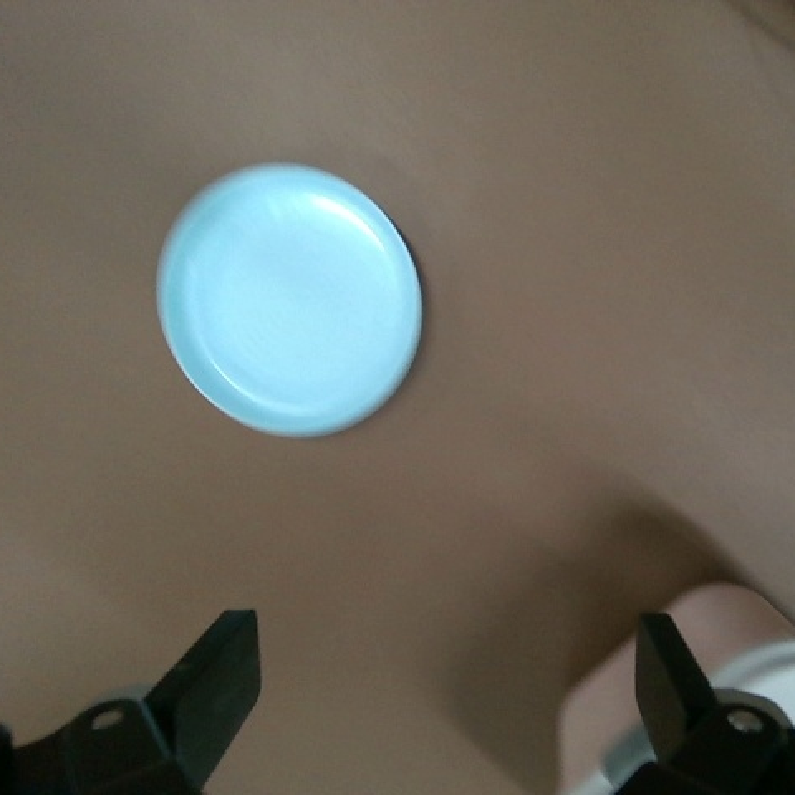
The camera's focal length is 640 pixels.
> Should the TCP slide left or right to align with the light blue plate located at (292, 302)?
Left
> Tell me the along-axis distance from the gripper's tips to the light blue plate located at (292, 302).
Around 31.0 centimeters
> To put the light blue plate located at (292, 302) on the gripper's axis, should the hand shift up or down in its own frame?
Up
